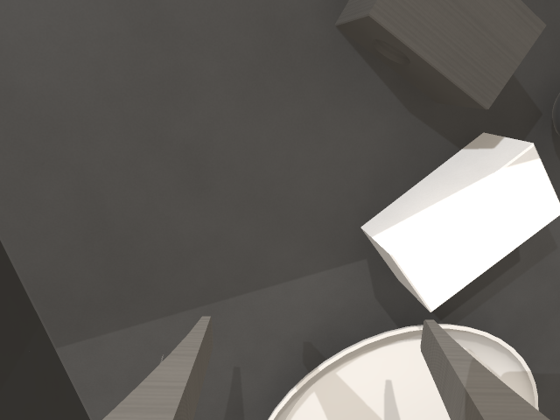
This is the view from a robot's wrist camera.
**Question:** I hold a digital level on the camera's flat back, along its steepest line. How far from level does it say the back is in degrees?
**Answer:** 22°

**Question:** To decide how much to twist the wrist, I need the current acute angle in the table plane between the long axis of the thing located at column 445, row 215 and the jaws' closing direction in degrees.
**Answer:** 36°

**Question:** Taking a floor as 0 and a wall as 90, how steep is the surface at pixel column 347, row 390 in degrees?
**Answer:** 0°

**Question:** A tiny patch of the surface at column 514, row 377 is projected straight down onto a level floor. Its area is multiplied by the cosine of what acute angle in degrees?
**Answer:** 37°

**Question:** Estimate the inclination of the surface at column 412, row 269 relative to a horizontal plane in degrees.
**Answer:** 0°

